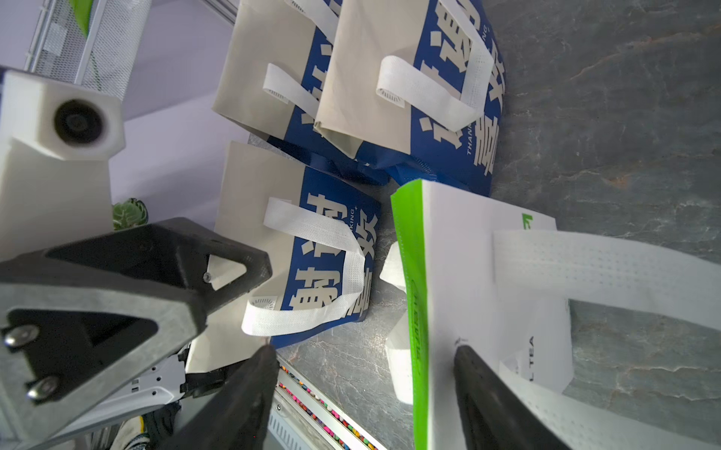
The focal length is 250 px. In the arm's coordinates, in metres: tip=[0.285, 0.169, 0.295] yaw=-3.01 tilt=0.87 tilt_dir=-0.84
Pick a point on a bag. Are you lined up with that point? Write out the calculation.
Bag: pixel (316, 239)
Spot straight below the gripper: (487, 305)
Gap right in the image ≈ -0.119 m
Gap up in the image ≈ 0.064 m
Image right, in the arm's axes = (cos(yaw), sin(yaw)) = (cos(-3.01), sin(-3.01)) = (-0.991, -0.131)
Image up, in the arm's axes = (-sin(yaw), cos(yaw)) = (0.131, -0.991)
Move = gap right · image right + gap up · image up = -0.119 · (-0.991, -0.131) + 0.064 · (0.131, -0.991) = (0.126, -0.048) m
Target = tip + move = (0.285, 0.169) + (0.126, -0.048) = (0.411, 0.121) m
Length of the move = √(0.126² + (-0.048)²) = 0.135 m
Lined up (within 0.02 m)? 0.135 ≥ 0.02, so no
